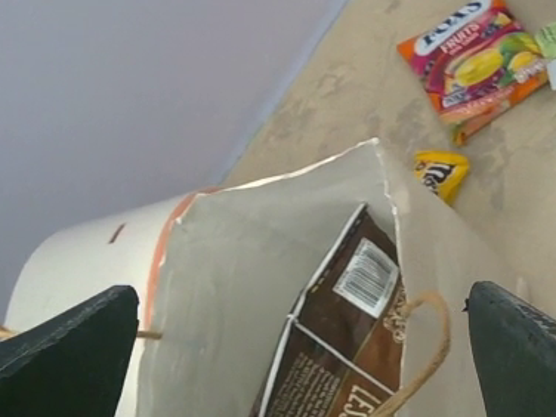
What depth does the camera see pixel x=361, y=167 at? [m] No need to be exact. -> Roughly 0.32 m from the viewpoint.
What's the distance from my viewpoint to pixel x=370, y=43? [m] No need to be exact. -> The depth is 0.72 m.
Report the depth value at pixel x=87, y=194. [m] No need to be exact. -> It's roughly 0.68 m from the lens.
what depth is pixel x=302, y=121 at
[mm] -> Depth: 734 mm.
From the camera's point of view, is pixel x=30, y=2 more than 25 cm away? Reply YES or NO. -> YES
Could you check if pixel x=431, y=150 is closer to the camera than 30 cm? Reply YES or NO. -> NO
